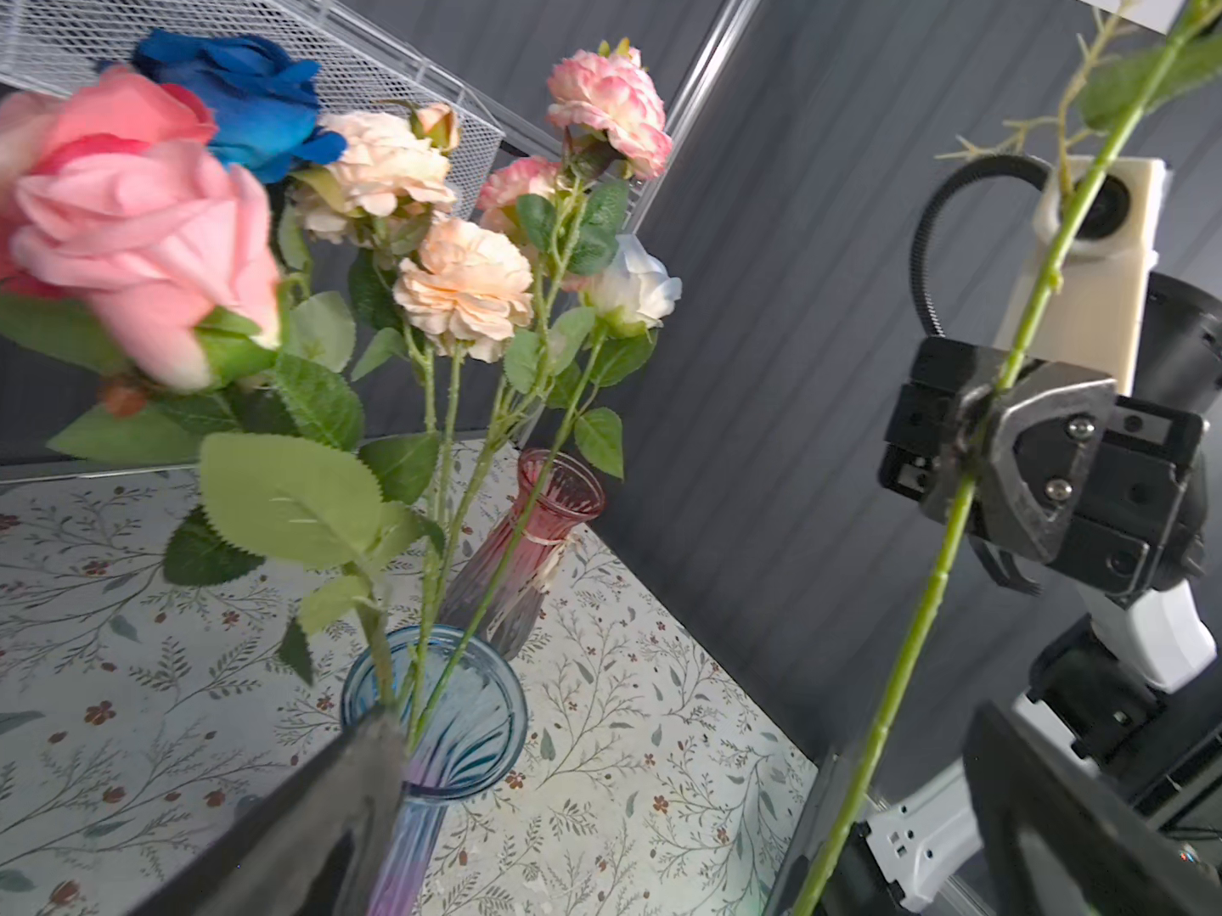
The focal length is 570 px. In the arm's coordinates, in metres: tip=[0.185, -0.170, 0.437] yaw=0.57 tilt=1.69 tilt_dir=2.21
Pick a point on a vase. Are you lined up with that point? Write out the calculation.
Vase: at (471, 744)
Where the gripper would land if it went straight down: below the image
Error right in the image ≈ -0.001 m
Error up in the image ≈ 0.187 m
Image right, in the arm's axes = (cos(yaw), sin(yaw)) = (cos(0.57), sin(0.57)) = (0.842, 0.540)
Image up, in the arm's axes = (-sin(yaw), cos(yaw)) = (-0.540, 0.842)
Move = error right * image right + error up * image up = -0.001 * (0.842, 0.540) + 0.187 * (-0.540, 0.842) = (-0.102, 0.157) m
Target = tip + move = (0.185, -0.170) + (-0.102, 0.157) = (0.083, -0.013) m
Length of the move = sqrt((-0.102)^2 + 0.157^2) = 0.187 m
Lined up (within 0.02 m)? 0.187 >= 0.02, so no
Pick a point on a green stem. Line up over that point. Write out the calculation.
Green stem: at (1088, 185)
Where the gripper would land if it went straight down: below the image
Error right in the image ≈ 0.069 m
Error up in the image ≈ 0.116 m
Image right, in the arm's axes = (cos(yaw), sin(yaw)) = (cos(0.57), sin(0.57)) = (0.842, 0.540)
Image up, in the arm's axes = (-sin(yaw), cos(yaw)) = (-0.540, 0.842)
Move = error right * image right + error up * image up = 0.069 * (0.842, 0.540) + 0.116 * (-0.540, 0.842) = (-0.005, 0.135) m
Target = tip + move = (0.185, -0.170) + (-0.005, 0.135) = (0.180, -0.035) m
Length of the move = sqrt((-0.005)^2 + 0.135^2) = 0.135 m
Lined up to begin with (within 0.02 m)? 0.135 >= 0.02, so no
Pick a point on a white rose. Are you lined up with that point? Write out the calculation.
White rose: at (629, 291)
Where the gripper would land if it went straight down: below the image
Error right in the image ≈ -0.038 m
Error up in the image ≈ 0.307 m
Image right, in the arm's axes = (cos(yaw), sin(yaw)) = (cos(0.57), sin(0.57)) = (0.842, 0.540)
Image up, in the arm's axes = (-sin(yaw), cos(yaw)) = (-0.540, 0.842)
Move = error right * image right + error up * image up = -0.038 * (0.842, 0.540) + 0.307 * (-0.540, 0.842) = (-0.198, 0.238) m
Target = tip + move = (0.185, -0.170) + (-0.198, 0.238) = (-0.013, 0.068) m
Length of the move = sqrt((-0.198)^2 + 0.238^2) = 0.310 m
Lined up (within 0.02 m)? 0.310 >= 0.02, so no
